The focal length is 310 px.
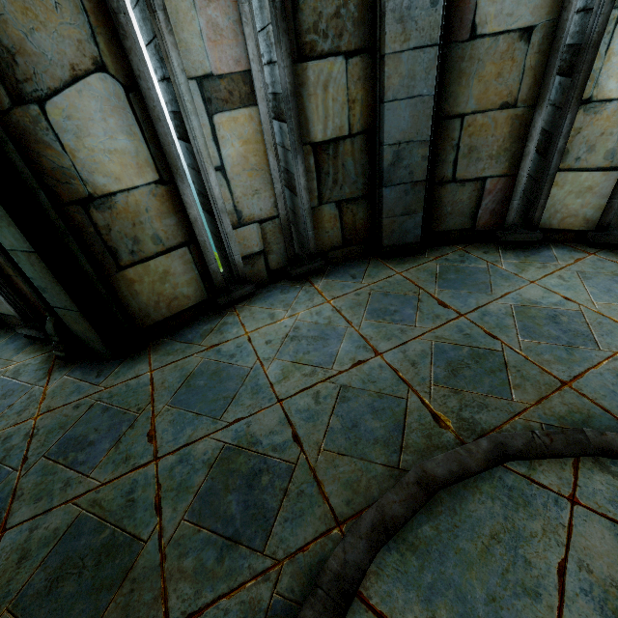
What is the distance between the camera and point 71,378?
116 inches

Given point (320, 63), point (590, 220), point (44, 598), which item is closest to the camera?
point (44, 598)

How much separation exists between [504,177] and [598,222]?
1149 millimetres

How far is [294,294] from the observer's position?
3.56 metres

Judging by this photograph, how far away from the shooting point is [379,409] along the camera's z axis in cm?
226

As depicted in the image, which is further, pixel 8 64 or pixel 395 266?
pixel 395 266

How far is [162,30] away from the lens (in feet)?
7.28

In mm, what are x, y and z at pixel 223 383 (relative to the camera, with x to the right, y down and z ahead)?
(-732, 641, 2646)

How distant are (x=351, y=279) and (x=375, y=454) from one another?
82.4 inches

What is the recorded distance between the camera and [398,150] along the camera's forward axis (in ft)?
10.3

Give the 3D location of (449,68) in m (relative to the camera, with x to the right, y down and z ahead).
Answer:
(1.30, -2.24, 2.87)

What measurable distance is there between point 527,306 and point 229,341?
287 cm

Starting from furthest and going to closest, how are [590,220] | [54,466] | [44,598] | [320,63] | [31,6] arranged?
[590,220], [320,63], [54,466], [31,6], [44,598]

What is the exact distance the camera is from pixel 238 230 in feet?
10.7

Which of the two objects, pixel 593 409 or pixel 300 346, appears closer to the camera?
pixel 593 409

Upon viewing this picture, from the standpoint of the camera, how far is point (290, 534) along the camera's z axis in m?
1.72

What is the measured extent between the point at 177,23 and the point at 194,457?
10.3 feet

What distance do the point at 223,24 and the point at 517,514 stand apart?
3.82 metres

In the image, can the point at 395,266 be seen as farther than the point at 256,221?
Yes

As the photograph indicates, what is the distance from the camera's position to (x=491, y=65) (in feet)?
9.36

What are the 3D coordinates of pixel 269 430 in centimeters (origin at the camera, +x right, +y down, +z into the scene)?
(-28, 88, 224)

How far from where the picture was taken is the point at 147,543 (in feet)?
5.84

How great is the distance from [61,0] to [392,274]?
11.1 feet
